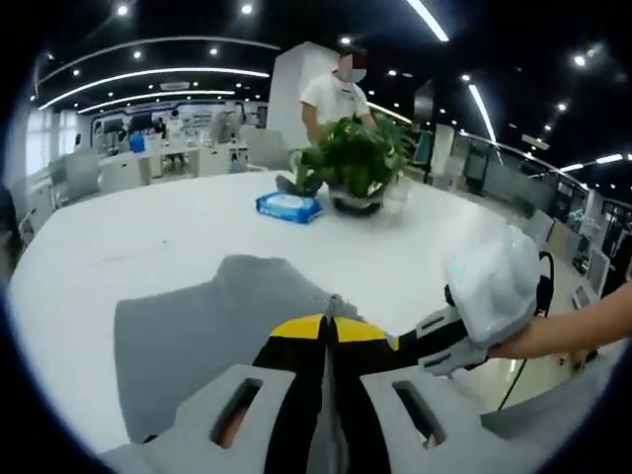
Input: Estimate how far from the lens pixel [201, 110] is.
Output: Around 4.33 m.
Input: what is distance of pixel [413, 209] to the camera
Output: Around 0.82 m.
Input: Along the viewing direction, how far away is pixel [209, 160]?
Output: Around 2.24 m.
